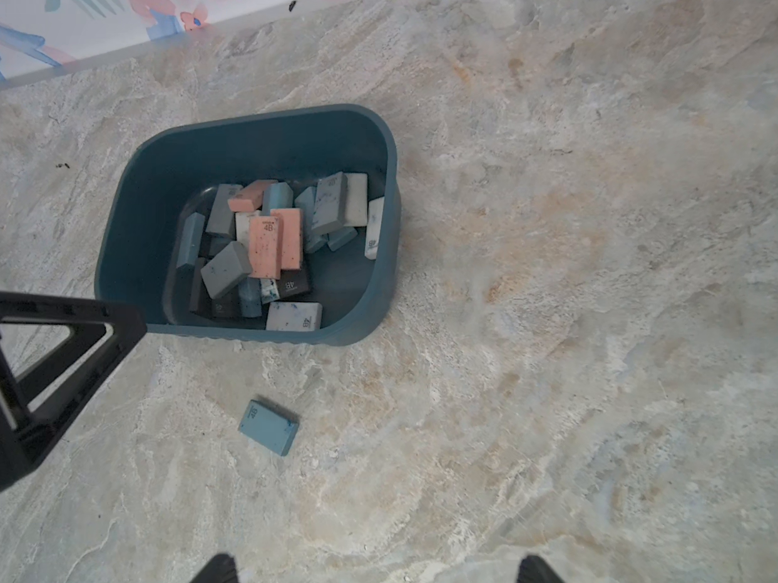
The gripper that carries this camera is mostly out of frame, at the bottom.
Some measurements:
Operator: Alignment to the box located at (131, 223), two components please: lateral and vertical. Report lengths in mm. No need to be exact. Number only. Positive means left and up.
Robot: [216, 9]
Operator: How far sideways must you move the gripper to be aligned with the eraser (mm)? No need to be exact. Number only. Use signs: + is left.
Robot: 88
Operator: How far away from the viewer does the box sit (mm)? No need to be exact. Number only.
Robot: 363
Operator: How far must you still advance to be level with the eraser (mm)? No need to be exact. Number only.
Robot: 201
